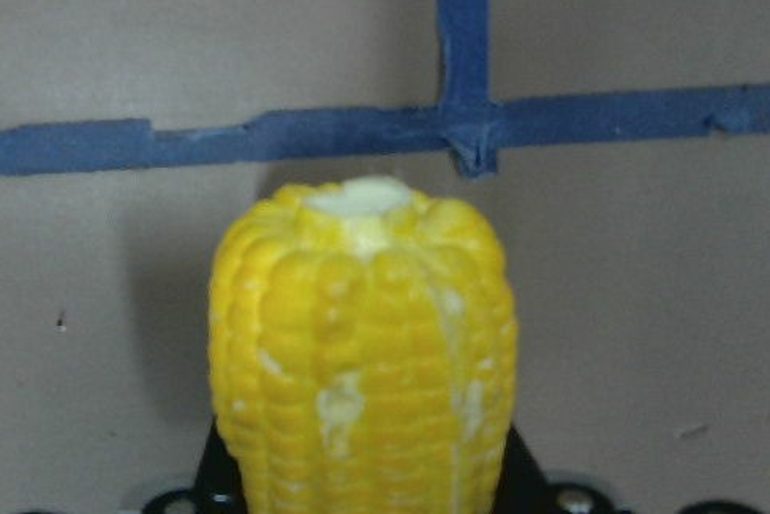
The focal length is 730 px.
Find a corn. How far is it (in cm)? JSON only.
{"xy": [362, 323], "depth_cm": 10.0}
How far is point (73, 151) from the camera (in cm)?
15.0
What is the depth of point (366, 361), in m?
0.100
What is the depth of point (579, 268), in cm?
15.9
